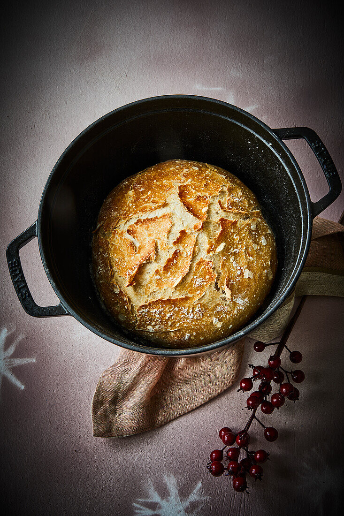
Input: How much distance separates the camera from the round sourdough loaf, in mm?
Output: ~422 millimeters
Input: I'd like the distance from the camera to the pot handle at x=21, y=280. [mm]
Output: ~406 millimeters
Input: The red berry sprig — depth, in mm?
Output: ~462 millimeters
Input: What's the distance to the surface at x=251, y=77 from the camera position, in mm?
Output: ~587 millimeters
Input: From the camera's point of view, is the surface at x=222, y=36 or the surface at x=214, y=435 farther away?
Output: the surface at x=222, y=36
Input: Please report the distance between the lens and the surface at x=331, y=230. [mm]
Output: ~509 millimeters
